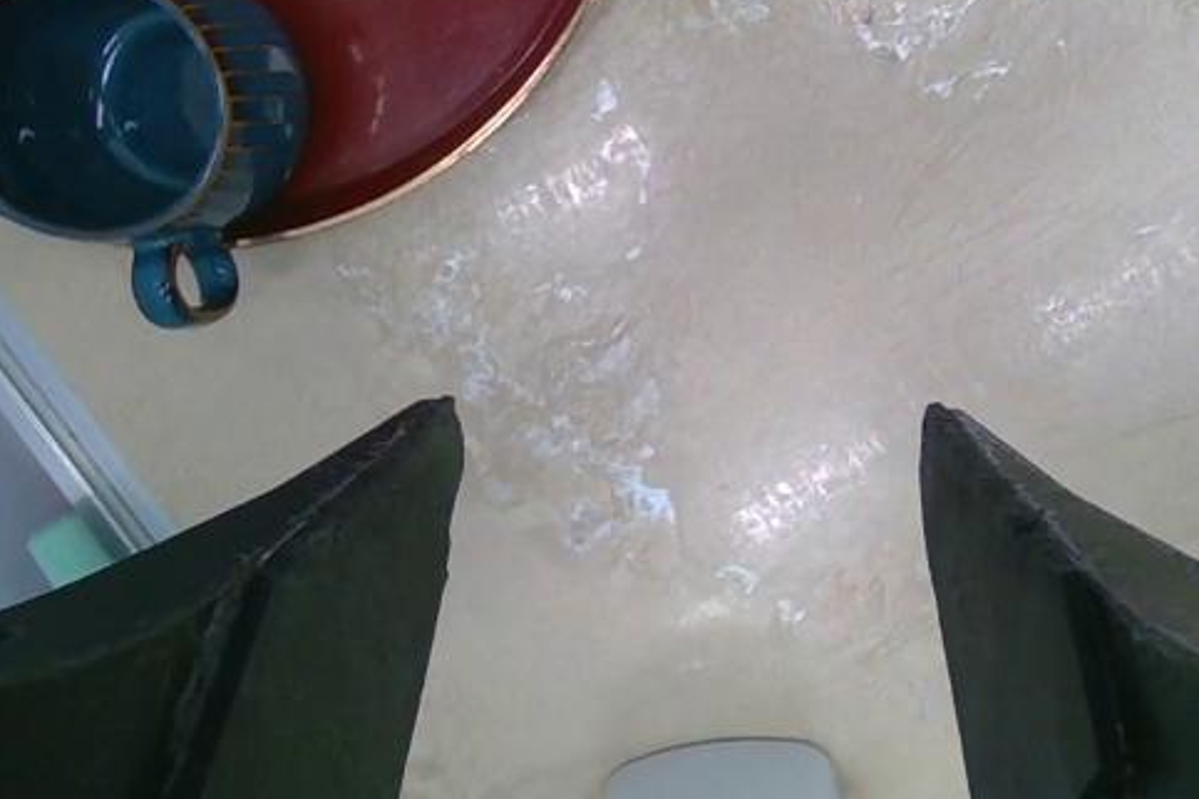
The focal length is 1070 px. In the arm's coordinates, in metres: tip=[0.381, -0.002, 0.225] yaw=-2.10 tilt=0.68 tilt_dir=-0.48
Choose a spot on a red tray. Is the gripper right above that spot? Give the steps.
Red tray: pixel (500, 21)
Where the gripper would land: (742, 224)
Offset right in the picture ≈ -0.077 m
Offset up in the picture ≈ 0.066 m
Picture right, in the arm's axes = (cos(yaw), sin(yaw)) = (cos(-2.10), sin(-2.10)) = (-0.505, -0.863)
Picture up, in the arm's axes = (-sin(yaw), cos(yaw)) = (0.863, -0.505)
Move = offset right · picture right + offset up · picture up = -0.077 · (-0.505, -0.863) + 0.066 · (0.863, -0.505) = (0.096, 0.033) m
Target = tip + move = (0.381, -0.002) + (0.096, 0.033) = (0.477, 0.031) m
Length of the move = √(0.096² + 0.033²) = 0.102 m
Lined up (within 0.02 m)? 0.102 ≥ 0.02, so no
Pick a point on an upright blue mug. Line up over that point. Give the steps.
Upright blue mug: pixel (112, 122)
Where the gripper would land: (742, 224)
Offset right in the picture ≈ -0.200 m
Offset up in the picture ≈ 0.033 m
Picture right, in the arm's axes = (cos(yaw), sin(yaw)) = (cos(-2.10), sin(-2.10)) = (-0.505, -0.863)
Picture up, in the arm's axes = (-sin(yaw), cos(yaw)) = (0.863, -0.505)
Move = offset right · picture right + offset up · picture up = -0.200 · (-0.505, -0.863) + 0.033 · (0.863, -0.505) = (0.129, 0.156) m
Target = tip + move = (0.381, -0.002) + (0.129, 0.156) = (0.510, 0.154) m
Length of the move = √(0.129² + 0.156²) = 0.202 m
Lined up before the move (within 0.02 m)? 0.202 ≥ 0.02, so no
